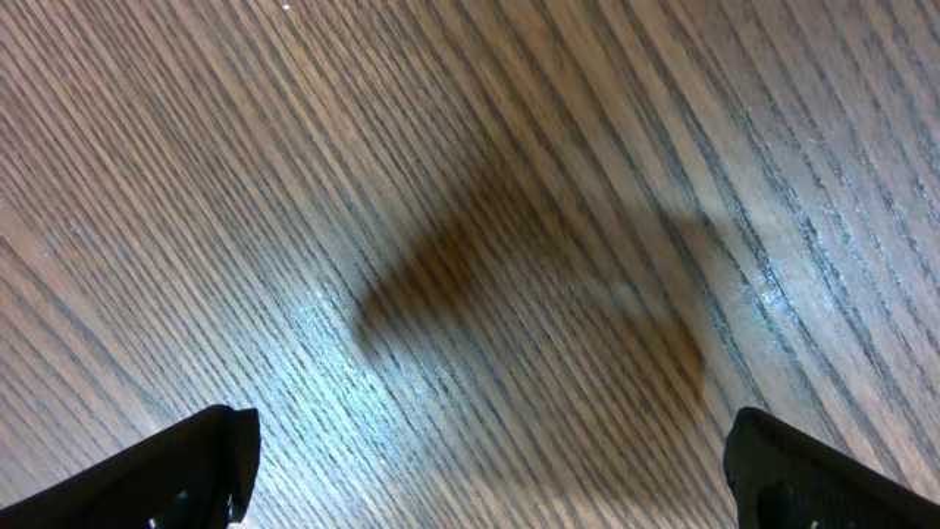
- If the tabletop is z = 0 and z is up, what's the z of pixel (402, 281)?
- Approximately 0 millimetres.
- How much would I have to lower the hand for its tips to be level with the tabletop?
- Approximately 25 millimetres.
